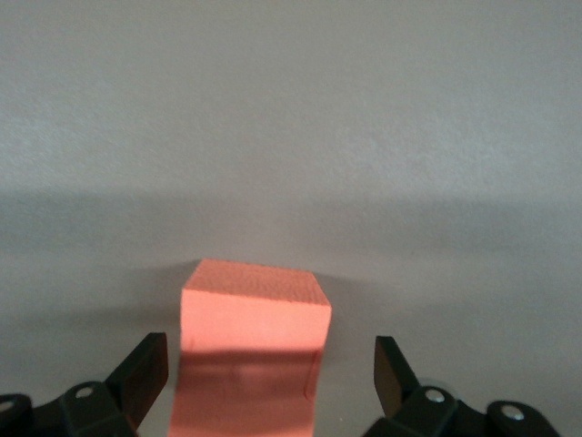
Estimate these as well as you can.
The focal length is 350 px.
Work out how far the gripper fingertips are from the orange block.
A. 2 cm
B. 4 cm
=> B. 4 cm
